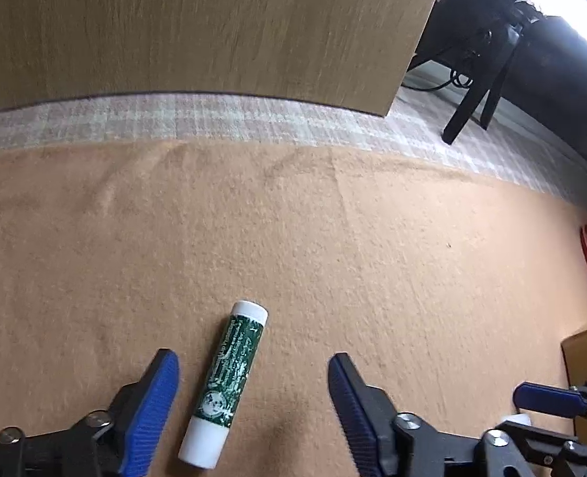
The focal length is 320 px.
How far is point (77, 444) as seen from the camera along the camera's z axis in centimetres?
5.2

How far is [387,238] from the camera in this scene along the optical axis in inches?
7.74

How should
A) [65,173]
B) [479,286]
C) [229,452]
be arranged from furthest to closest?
[479,286], [65,173], [229,452]

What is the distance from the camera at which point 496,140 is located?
380 mm

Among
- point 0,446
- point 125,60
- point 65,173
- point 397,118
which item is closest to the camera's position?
point 0,446

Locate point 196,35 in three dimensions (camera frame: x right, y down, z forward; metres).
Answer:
(-0.061, -0.143, 0.185)

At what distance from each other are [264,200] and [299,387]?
10.1cm

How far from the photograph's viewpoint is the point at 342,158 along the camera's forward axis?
217 mm

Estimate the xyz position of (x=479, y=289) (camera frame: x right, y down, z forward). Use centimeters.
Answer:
(13.7, 3.3, 20.5)

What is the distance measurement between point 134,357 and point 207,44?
203 millimetres

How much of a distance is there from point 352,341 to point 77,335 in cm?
13.0

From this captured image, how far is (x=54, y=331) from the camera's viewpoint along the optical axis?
11.0 centimetres

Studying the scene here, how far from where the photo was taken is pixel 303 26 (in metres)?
0.200

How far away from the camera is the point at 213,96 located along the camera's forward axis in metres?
0.223

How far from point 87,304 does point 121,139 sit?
10.9 cm

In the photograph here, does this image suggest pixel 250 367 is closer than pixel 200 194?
Yes

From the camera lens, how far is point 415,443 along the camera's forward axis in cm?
6.4

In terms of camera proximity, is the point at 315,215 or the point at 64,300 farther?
the point at 315,215

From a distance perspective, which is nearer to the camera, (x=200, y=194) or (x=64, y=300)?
(x=64, y=300)

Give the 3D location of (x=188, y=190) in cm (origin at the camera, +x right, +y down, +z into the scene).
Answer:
(-5.7, -2.7, 16.9)

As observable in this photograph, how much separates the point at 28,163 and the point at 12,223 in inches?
1.77

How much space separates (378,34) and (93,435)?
0.952 ft

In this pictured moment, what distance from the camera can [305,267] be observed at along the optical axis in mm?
167
